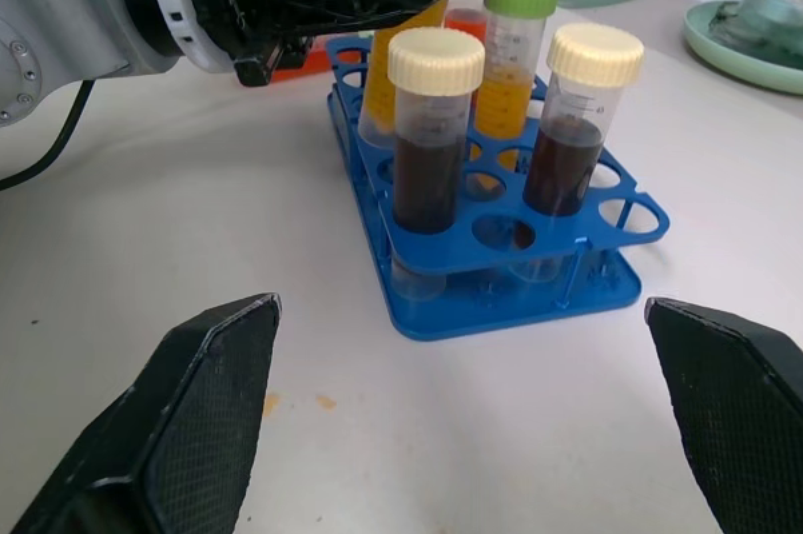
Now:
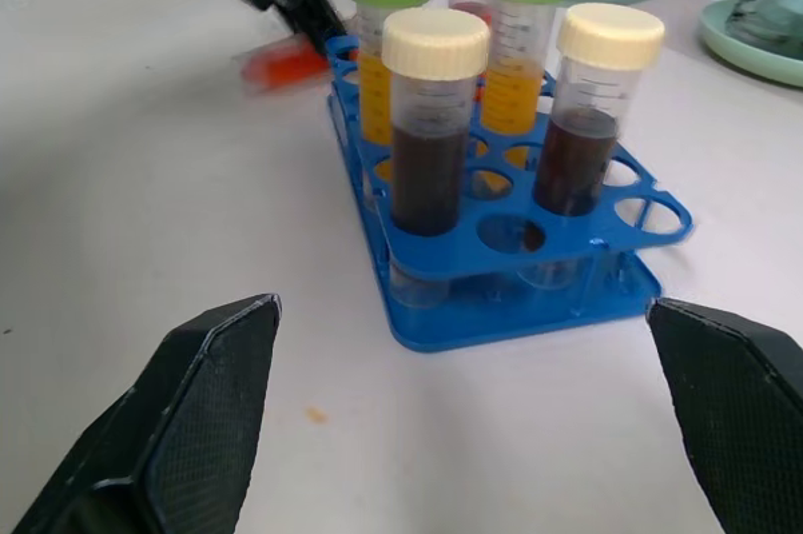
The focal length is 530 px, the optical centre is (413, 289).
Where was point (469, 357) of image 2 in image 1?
[464, 345]
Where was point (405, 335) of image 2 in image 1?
[405, 325]
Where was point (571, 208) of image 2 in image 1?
[558, 209]
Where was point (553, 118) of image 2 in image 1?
[542, 126]
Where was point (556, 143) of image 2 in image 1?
[545, 148]
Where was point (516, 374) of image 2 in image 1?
[506, 361]
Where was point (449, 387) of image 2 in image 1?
[445, 373]
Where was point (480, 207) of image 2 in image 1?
[475, 207]
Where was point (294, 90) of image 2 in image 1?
[294, 87]
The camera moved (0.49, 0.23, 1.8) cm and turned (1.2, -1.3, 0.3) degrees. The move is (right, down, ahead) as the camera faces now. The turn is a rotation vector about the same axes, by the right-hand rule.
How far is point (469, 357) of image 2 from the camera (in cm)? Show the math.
Same point in image 1: (464, 345)
Lens distortion: small
Corrected for the turn = (464, 345) rotated by (-1.2, 1.3, -0.3) degrees = (477, 356)
Shift in x = 477 - 469 = 8 px, too small to triangulate
Estimated depth ~ 22.0 cm
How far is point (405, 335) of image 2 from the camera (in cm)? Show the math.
Same point in image 1: (405, 325)
Lens distortion: small
Corrected for the turn = (405, 325) rotated by (-1.2, 1.3, -0.3) degrees = (417, 336)
Shift in x = 417 - 405 = 12 px
Pixels from centre = 417 - 413 = 4 px
Depth = (focal length * move right - pixels from centre * move ahead) / shift = (530 * 0.49 - 4 * 1.8) / 12 = (259.7 - 7.2) / 12 = 252.5 / 12 = 21.0 cm
